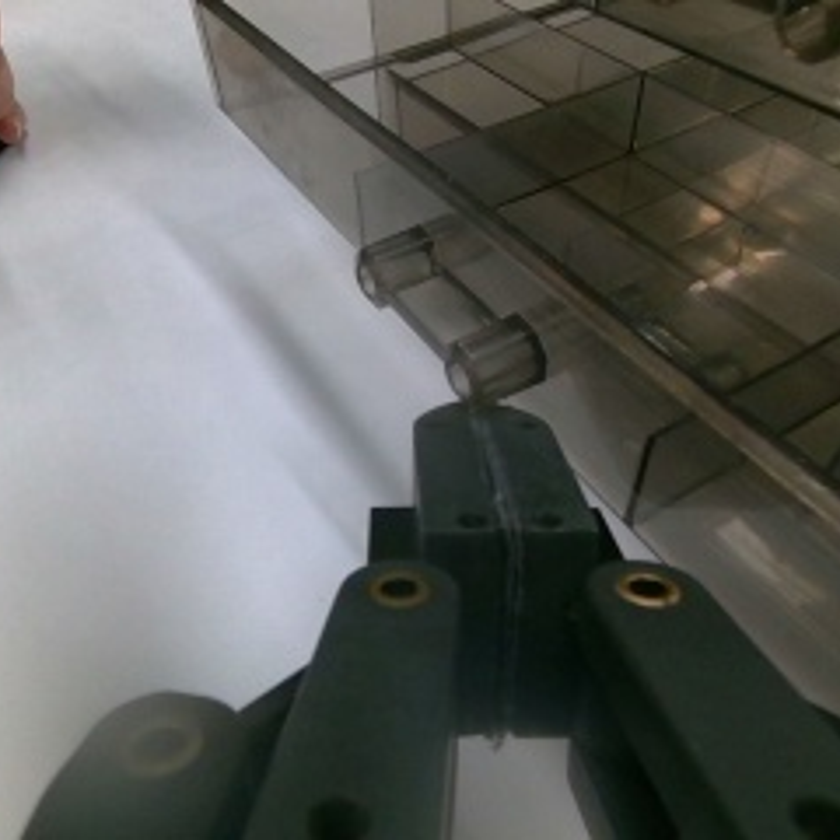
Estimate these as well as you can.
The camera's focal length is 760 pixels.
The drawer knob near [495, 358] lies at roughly 0.099 m from the camera.
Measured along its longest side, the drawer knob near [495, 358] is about 0.013 m.
